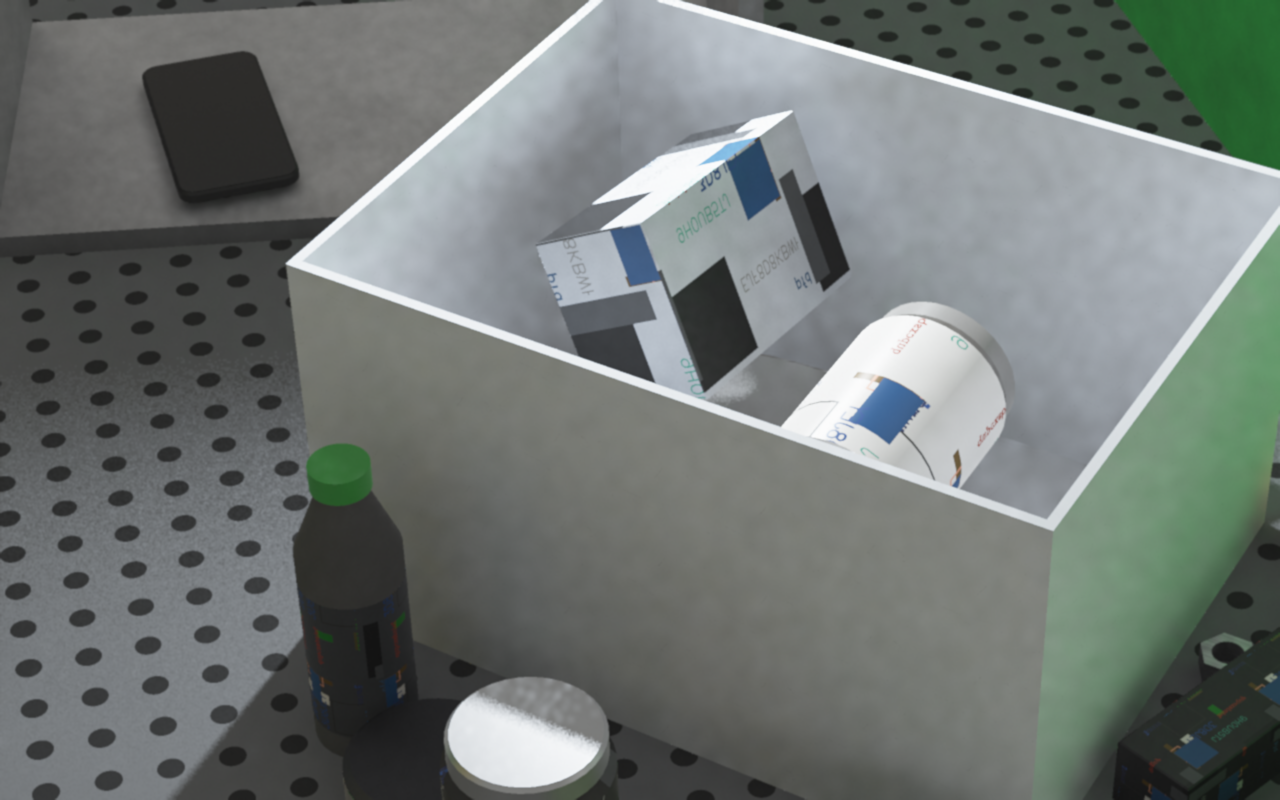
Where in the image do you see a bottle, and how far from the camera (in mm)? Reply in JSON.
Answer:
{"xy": [351, 598], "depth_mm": 1400}

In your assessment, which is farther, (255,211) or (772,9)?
(772,9)

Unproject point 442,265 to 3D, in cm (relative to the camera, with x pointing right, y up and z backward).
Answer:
(-10.2, 7.0, -154.1)

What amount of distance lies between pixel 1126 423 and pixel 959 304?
12.22 inches

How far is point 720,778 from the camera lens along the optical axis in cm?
145.0

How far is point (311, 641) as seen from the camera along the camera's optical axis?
1429 millimetres

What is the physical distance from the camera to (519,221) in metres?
1.60

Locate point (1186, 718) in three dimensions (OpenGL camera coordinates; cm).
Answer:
(26.1, -15.2, -141.8)

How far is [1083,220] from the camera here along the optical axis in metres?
1.53

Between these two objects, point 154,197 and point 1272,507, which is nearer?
point 1272,507

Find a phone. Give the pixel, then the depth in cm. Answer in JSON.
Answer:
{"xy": [219, 127], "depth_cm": 187.7}

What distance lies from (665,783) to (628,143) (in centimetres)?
40.0

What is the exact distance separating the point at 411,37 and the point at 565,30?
0.41 m

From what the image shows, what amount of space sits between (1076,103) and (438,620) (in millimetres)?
634

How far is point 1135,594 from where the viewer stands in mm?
1402

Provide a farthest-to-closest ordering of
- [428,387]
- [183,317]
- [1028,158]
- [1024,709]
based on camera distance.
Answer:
[183,317]
[1028,158]
[428,387]
[1024,709]

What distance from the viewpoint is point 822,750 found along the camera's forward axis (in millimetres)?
1411

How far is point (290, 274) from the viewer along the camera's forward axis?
1.42 meters

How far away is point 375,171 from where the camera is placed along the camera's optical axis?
1.85 m
